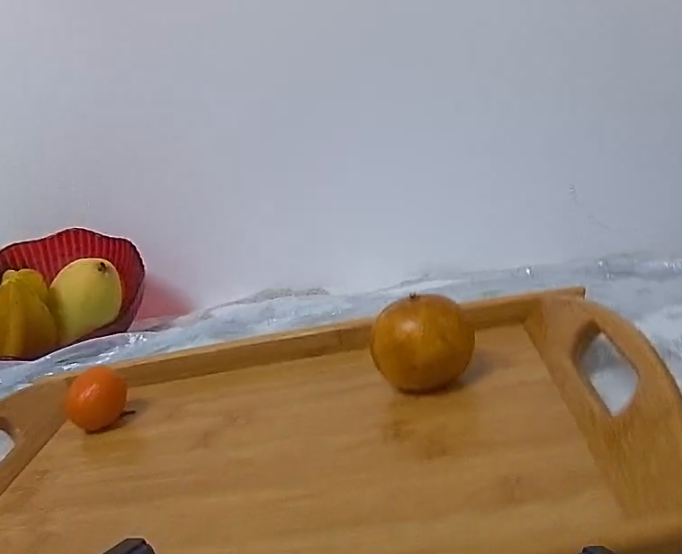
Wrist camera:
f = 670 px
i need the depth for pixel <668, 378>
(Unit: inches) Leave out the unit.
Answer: 9.2
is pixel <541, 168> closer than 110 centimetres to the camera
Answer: yes
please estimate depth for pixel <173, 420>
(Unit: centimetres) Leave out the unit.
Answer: 37.1
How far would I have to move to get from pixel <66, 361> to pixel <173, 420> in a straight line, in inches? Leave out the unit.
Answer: 8.4
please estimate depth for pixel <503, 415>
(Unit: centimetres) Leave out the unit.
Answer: 29.9
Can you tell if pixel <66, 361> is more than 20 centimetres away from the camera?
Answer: yes
